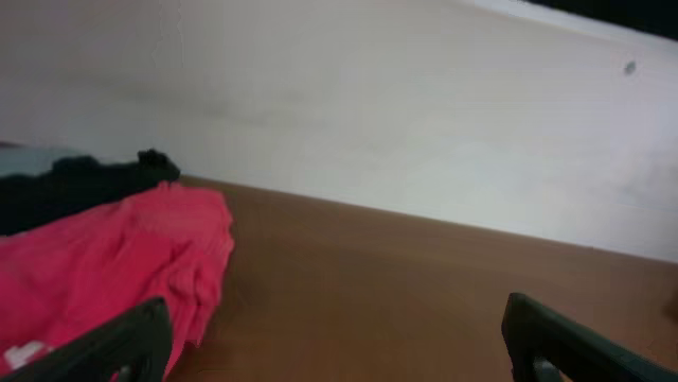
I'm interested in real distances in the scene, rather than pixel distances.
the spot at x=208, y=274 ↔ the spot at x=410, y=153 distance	41.0cm.
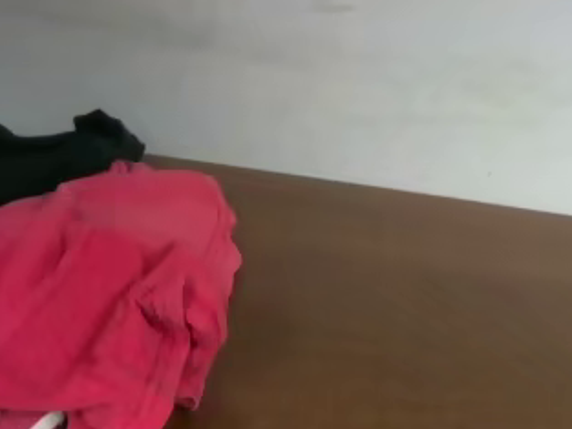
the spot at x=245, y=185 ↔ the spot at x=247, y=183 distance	0.6cm.
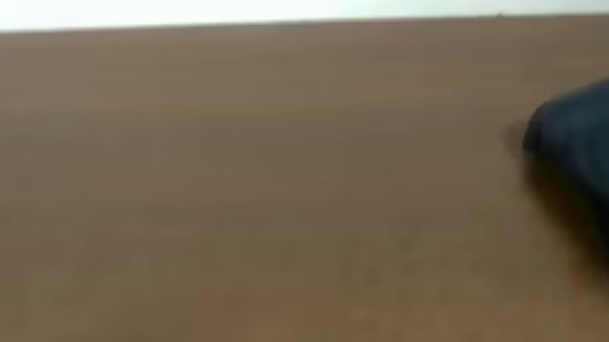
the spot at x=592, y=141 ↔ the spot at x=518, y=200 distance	5.5cm.
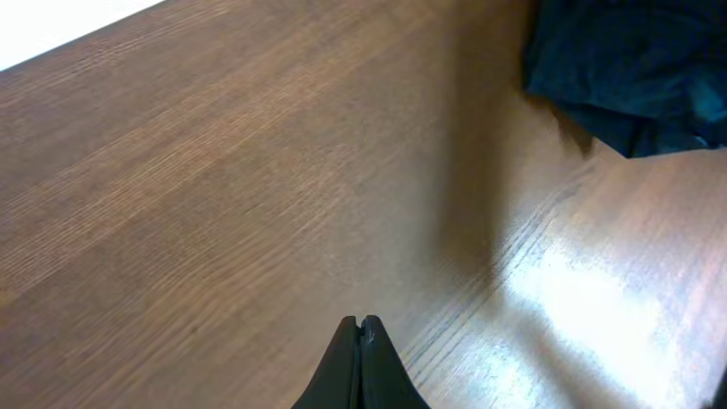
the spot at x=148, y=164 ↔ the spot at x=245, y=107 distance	9.6cm.
